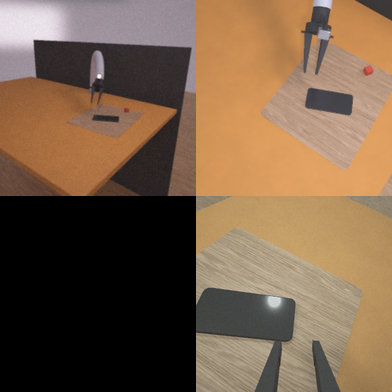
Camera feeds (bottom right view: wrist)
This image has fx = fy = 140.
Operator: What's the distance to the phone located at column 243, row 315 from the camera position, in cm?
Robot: 20.9
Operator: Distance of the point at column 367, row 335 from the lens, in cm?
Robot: 22.9
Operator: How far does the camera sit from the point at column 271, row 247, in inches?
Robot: 11.9
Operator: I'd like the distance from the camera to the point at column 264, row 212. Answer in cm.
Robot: 36.6
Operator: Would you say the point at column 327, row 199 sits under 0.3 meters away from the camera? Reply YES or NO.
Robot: NO
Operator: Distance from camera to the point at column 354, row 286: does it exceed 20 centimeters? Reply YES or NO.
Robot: YES
